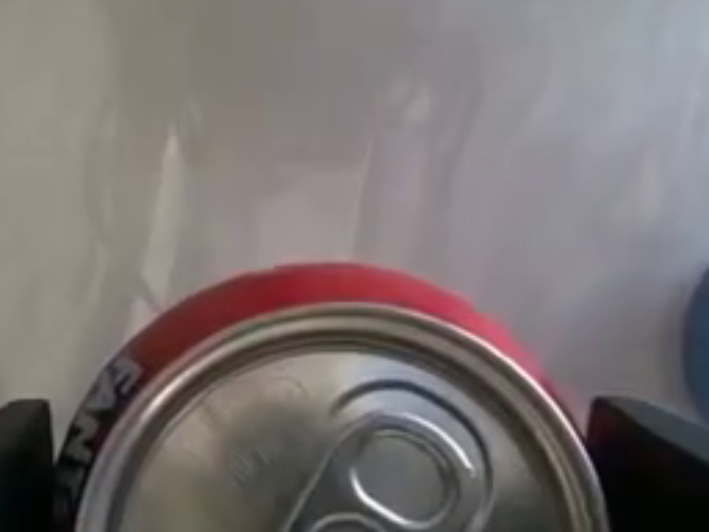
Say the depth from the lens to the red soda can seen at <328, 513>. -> 8.5 centimeters
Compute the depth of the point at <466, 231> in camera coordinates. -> 22.0 centimeters
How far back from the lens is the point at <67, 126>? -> 21.1 centimeters
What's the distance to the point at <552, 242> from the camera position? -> 22.2 centimeters
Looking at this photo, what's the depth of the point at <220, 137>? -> 21.5 centimeters
